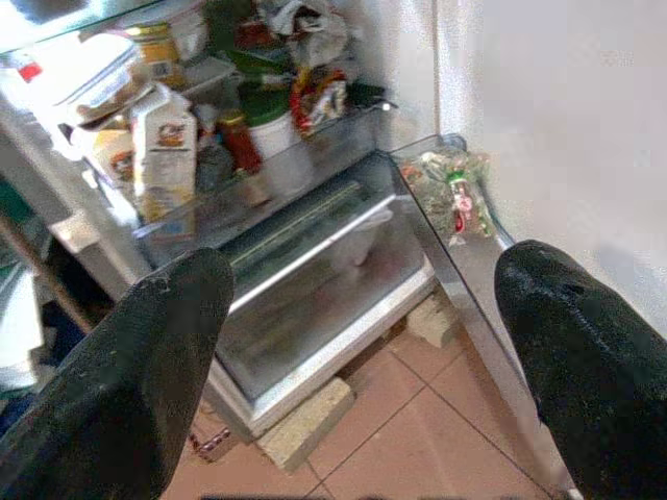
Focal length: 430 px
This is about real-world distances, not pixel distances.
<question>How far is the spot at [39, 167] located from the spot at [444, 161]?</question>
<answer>47.2 cm</answer>
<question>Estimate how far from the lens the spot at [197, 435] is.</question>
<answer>82.1 cm</answer>
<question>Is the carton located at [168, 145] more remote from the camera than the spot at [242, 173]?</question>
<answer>no</answer>
